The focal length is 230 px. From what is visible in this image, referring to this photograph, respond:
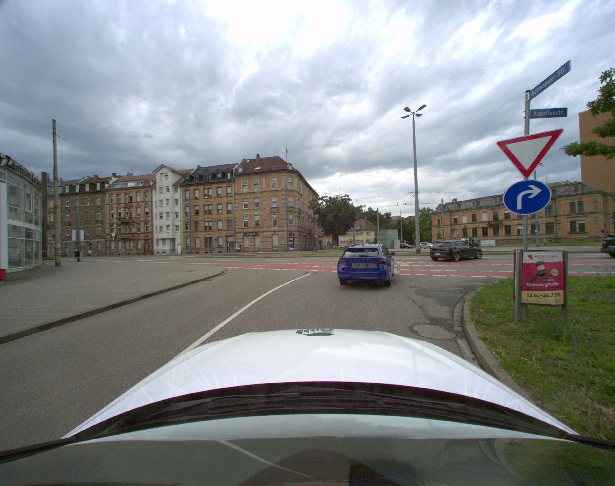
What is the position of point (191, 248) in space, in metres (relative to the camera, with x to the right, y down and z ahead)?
(-24.89, 1.38, 47.46)

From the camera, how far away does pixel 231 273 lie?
43.7 ft

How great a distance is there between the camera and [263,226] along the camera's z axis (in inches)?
1743

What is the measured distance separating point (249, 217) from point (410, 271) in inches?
1505

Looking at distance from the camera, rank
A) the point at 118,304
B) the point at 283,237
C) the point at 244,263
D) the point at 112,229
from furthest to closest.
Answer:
the point at 112,229 → the point at 283,237 → the point at 244,263 → the point at 118,304

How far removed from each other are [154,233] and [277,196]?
28638 millimetres

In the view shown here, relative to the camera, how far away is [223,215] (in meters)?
46.1

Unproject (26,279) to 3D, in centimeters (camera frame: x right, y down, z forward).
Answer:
(-1517, 199, 1225)

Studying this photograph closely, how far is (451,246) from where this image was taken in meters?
15.2

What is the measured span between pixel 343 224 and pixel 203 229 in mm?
30404

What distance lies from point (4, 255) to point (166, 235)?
40405 mm

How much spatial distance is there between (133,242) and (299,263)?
5035cm

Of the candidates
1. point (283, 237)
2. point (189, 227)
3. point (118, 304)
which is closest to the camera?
point (118, 304)

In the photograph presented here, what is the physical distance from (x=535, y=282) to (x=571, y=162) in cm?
420

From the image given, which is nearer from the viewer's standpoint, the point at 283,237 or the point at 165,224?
the point at 283,237

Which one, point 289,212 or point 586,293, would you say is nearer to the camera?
point 586,293

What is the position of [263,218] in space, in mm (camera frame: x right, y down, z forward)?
(-9193, -4397, 44127)

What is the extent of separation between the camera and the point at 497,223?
63168 mm

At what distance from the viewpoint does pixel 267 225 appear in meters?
43.9

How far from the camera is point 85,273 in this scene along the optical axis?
47.3ft

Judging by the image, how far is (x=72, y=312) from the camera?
5.42 metres

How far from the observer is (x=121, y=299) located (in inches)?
269

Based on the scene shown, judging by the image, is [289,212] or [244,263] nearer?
[244,263]
